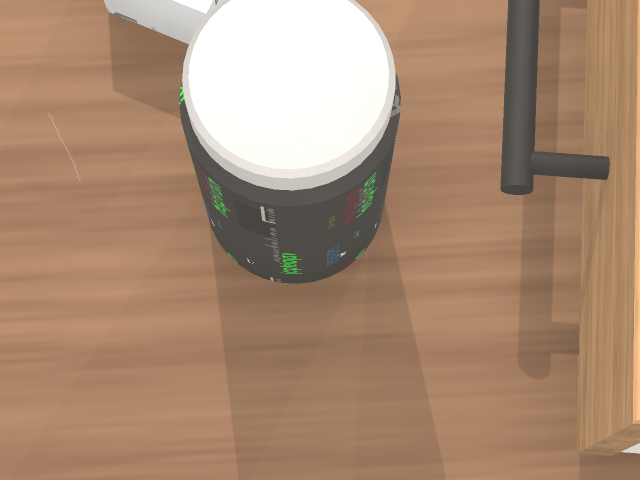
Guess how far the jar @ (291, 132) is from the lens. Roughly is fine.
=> 358 millimetres
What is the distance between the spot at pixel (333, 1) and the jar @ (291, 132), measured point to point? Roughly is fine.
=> 42 millimetres
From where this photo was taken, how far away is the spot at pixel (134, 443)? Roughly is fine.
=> 457 millimetres
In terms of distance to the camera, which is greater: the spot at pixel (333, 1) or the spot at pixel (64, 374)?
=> the spot at pixel (64, 374)
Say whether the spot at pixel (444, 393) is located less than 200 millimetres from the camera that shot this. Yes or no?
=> no
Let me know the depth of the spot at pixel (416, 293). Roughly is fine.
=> 472 millimetres
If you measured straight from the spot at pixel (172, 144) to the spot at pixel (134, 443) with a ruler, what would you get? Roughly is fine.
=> 113 millimetres
